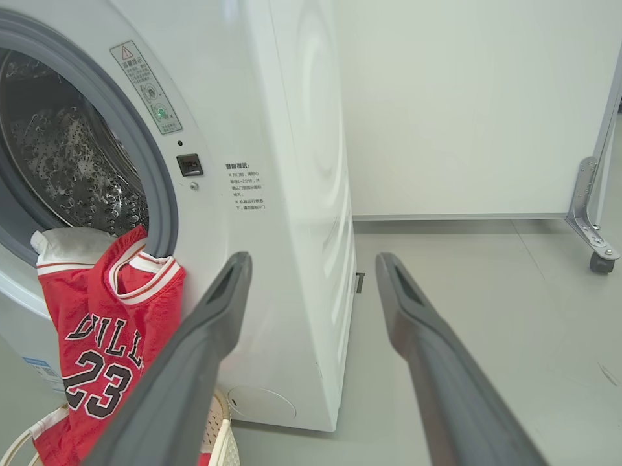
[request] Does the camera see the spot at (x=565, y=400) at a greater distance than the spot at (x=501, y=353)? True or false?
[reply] false
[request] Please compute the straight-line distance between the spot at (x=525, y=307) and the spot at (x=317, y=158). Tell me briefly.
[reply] Close to 55.0 cm.
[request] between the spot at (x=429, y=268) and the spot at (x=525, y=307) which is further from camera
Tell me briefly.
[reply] The spot at (x=429, y=268) is farther.
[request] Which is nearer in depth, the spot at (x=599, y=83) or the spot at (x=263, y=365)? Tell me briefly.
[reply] That would be the spot at (x=263, y=365).
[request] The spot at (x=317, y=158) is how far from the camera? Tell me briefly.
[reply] 37.8 cm.
